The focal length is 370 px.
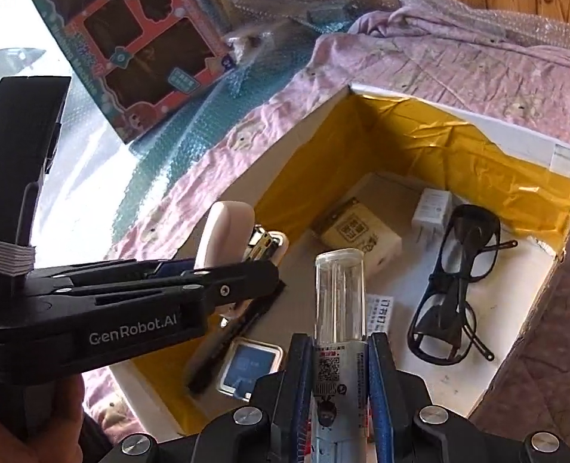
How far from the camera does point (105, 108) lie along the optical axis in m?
0.702

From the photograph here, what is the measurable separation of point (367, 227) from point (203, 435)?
277 millimetres

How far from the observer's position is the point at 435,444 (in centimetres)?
6.7

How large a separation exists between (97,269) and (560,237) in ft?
1.082

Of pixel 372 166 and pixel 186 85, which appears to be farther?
pixel 186 85

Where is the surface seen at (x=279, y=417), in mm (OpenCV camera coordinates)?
(-2, 44, 79)

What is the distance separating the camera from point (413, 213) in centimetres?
34.1

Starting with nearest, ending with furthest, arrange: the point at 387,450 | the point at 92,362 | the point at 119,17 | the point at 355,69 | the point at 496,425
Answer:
the point at 387,450
the point at 92,362
the point at 496,425
the point at 355,69
the point at 119,17

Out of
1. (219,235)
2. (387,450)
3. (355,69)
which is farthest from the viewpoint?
(355,69)

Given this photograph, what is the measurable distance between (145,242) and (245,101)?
0.995ft

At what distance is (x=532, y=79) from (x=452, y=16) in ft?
0.604

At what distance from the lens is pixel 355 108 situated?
1.072 feet

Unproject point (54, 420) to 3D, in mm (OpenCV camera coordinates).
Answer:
(-102, 77, 119)

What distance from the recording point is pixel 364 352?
0.368ft

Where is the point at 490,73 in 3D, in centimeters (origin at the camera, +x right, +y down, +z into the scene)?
(29.7, -24.3, 45.0)

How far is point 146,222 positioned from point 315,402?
1.514ft

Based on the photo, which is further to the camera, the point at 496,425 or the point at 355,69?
the point at 355,69

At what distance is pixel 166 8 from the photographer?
63.7 cm

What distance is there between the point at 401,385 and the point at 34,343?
0.107 m

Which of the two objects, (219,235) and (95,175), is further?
(95,175)

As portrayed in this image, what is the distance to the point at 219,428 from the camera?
7.5 cm

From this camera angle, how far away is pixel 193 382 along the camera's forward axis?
1.032 ft

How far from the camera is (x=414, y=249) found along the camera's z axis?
32.2 cm
